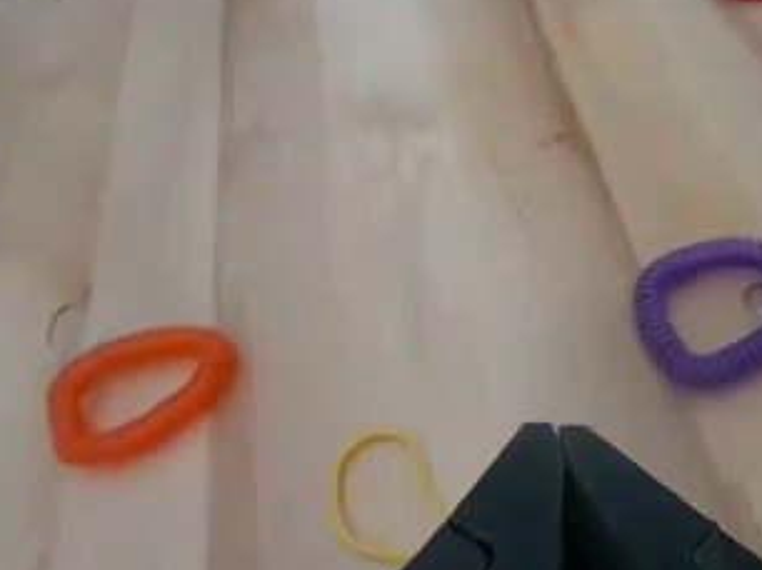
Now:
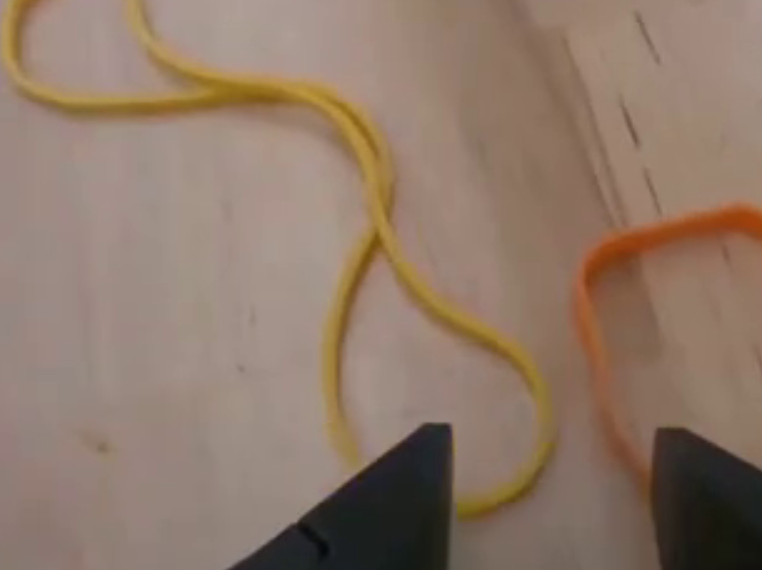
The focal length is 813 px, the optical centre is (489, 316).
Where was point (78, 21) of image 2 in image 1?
[379, 479]
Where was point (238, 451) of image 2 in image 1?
out of view
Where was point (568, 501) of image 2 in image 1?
out of view
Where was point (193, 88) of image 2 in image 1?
hidden
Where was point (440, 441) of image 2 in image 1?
on the gripper
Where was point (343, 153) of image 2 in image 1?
out of view
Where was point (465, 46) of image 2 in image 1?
hidden
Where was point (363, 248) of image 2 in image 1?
out of view
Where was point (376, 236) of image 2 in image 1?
out of view
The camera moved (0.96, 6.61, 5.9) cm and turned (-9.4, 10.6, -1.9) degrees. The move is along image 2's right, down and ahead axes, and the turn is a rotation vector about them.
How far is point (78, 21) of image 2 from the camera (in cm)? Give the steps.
Match in image 1: (379, 479)
Lens distortion: small
Without the rotation = (379, 479) rotated by (9.4, -10.6, 1.9) degrees = (220, 341)
Shift in y = 341 - 21 = 320 px
Pixels from centre = 341 - 316 = 25 px
Depth = (focal length * move down - pixels from centre * move ahead) / shift = (813 * 6.61 - 25 * 5.9) / 320 = (5373.93 - 147.5) / 320 = 5226.43 / 320 = 16.3 cm
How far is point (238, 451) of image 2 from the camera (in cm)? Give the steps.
Match in image 1: out of view, so can't triangulate
Depth by eye ≈ 12.4 cm
